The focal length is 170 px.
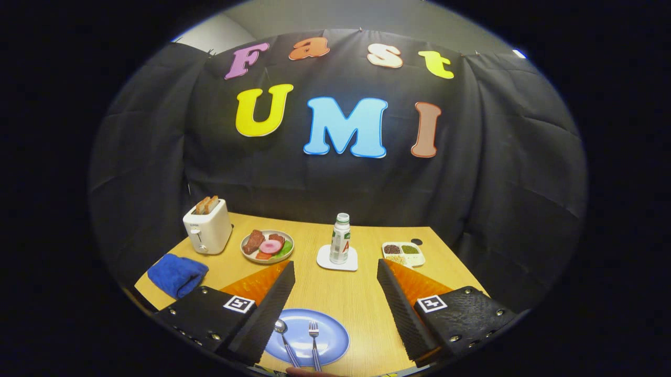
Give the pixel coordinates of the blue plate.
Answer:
(330,340)

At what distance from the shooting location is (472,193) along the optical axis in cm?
68.6

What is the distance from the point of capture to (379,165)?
2.274ft

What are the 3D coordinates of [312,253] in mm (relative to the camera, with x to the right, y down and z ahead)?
(-100, 240, 580)

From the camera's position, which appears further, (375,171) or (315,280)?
(375,171)

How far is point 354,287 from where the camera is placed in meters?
0.422

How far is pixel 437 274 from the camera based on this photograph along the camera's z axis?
46.0 centimetres

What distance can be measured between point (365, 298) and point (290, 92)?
874 mm

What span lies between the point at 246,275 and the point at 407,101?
3.106 ft

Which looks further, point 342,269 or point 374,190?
point 374,190

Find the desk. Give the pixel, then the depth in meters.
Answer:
[346, 292], 0.397 meters

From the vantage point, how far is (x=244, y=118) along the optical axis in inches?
23.80

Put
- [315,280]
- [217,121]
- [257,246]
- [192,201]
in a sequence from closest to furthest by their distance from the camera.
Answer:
1. [315,280]
2. [257,246]
3. [217,121]
4. [192,201]

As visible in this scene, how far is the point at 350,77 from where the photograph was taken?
0.551 metres

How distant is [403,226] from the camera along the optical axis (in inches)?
31.56

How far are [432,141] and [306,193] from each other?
0.619m

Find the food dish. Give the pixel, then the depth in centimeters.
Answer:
[267, 246], 52.2 centimeters

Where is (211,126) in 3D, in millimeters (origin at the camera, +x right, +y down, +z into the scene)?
(-633, -387, 603)

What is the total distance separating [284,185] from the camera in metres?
0.724

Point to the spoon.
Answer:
(281, 329)

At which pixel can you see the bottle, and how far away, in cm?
(341,238), 48.3 cm

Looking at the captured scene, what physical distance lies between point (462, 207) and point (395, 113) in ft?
2.017
